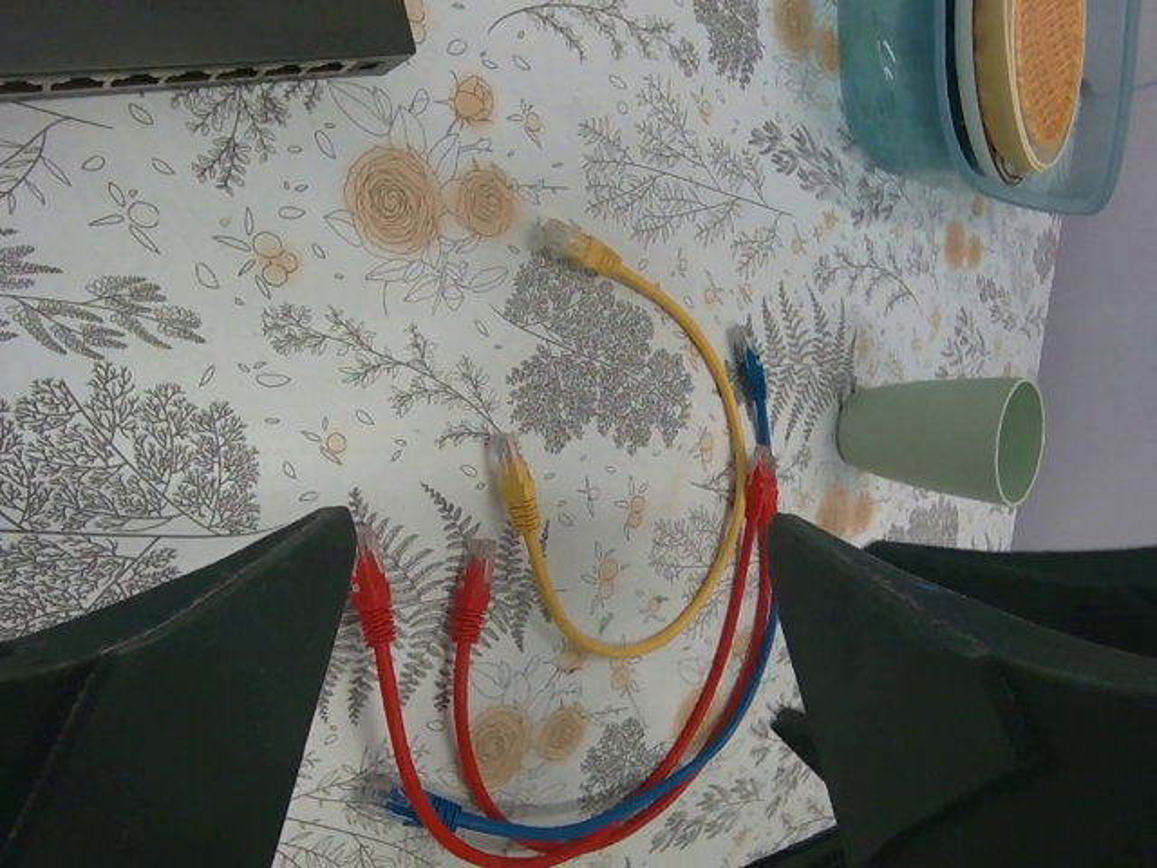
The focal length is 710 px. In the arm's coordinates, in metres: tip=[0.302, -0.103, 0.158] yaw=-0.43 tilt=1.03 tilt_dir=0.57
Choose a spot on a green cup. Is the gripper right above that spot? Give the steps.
Green cup: pixel (966, 438)
Where the gripper would land: (304, 469)
Gap right in the picture: about 0.344 m
Gap up in the picture: about 0.003 m
Picture right, in the arm's axes = (cos(yaw), sin(yaw)) = (cos(-0.43), sin(-0.43)) = (0.909, -0.417)
Picture up, in the arm's axes = (-sin(yaw), cos(yaw)) = (0.417, 0.909)
Move = gap right * picture right + gap up * picture up = 0.344 * (0.909, -0.417) + 0.003 * (0.417, 0.909) = (0.314, -0.141) m
Target = tip + move = (0.302, -0.103) + (0.314, -0.141) = (0.616, -0.244) m
Length of the move = sqrt(0.314^2 + (-0.141)^2) = 0.344 m
Lined up (within 0.02 m)? 0.344 >= 0.02, so no
